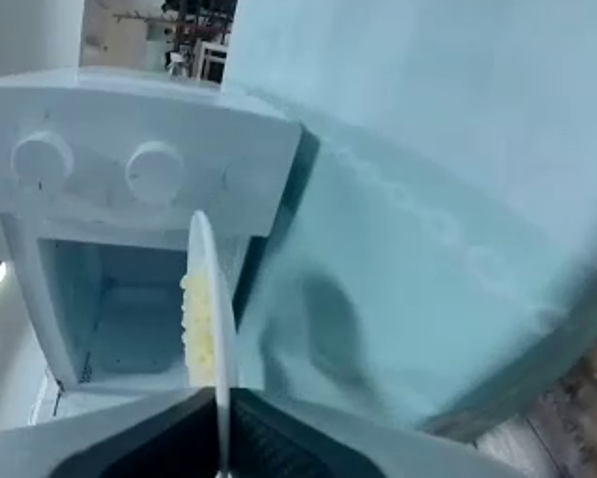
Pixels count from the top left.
Question: For this image, determine the depth of the point at (444,169).
1) 15.2 cm 2) 9.6 cm 3) 24.2 cm 4) 38.5 cm
Answer: 2

Question: Estimate depth: the point at (73,62).
1) 234.3 cm 2) 426.8 cm
Answer: 1

Question: Distance of the point at (36,8) from the lens?
1) 87.7 cm 2) 177.5 cm
Answer: 2

